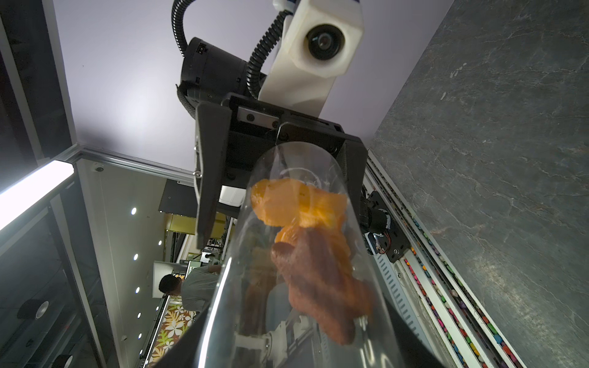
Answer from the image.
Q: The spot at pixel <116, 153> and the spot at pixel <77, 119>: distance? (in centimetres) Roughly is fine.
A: 12
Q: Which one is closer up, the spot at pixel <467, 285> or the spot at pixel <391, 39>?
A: spot at pixel <467, 285>
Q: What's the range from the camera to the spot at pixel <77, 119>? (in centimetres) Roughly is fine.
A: 61
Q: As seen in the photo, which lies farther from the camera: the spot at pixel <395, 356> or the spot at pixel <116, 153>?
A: spot at pixel <116, 153>
